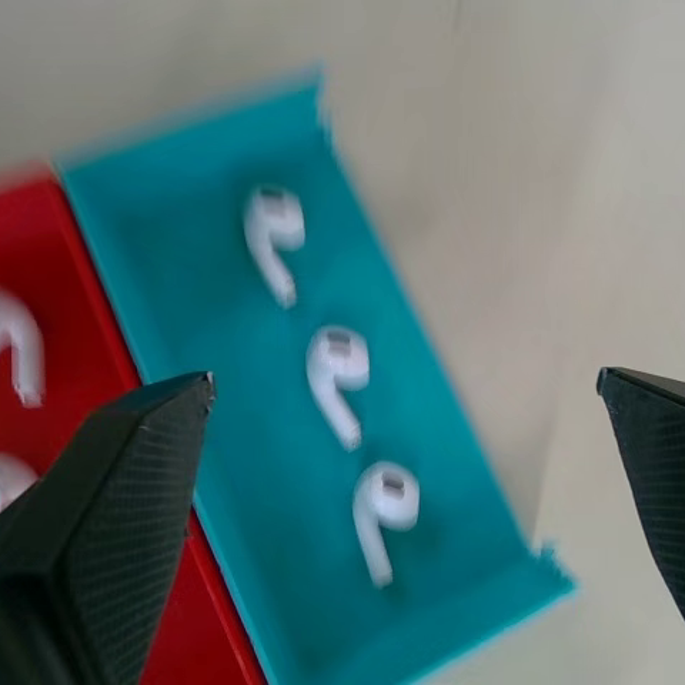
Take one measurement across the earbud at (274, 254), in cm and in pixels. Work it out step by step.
True size: about 4.0 cm
Endpoints: (274, 187), (274, 296)
Apparent size = 296 - 187 = 109 px
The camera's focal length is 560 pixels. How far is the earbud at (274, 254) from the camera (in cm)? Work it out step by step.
Depth = focal length * true size / apparent size = 560 * 4.0 / 109 = 20.6 cm
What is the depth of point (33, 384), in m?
0.177
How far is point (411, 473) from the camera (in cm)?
19.0
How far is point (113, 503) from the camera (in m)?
0.065
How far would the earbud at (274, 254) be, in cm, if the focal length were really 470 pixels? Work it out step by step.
Depth = focal length * true size / apparent size = 470 * 4.0 / 109 = 17.2 cm
